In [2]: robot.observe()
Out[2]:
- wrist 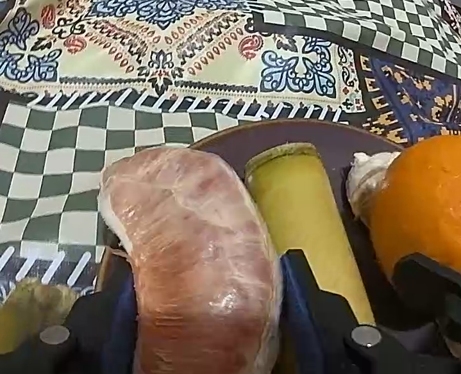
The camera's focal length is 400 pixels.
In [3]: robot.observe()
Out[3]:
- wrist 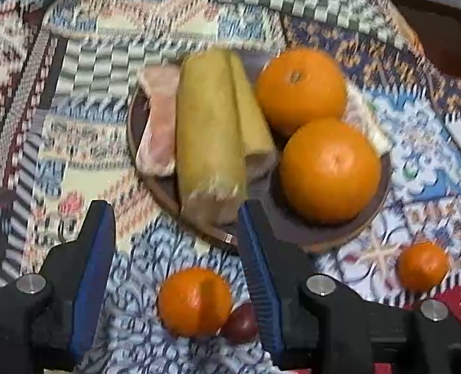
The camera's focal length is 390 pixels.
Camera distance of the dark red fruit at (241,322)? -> 192 mm
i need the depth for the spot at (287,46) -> 378 mm
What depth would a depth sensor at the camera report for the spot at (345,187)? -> 217 mm
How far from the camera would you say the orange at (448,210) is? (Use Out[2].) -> 115 mm
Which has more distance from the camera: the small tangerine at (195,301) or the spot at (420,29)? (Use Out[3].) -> the spot at (420,29)
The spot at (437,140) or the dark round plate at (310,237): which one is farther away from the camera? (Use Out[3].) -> the spot at (437,140)
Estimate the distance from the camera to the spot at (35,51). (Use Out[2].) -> 207 mm
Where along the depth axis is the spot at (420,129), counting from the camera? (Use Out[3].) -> 336 mm
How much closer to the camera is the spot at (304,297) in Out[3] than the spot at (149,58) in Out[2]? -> 137 mm
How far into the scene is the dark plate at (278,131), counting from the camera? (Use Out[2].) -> 184 mm
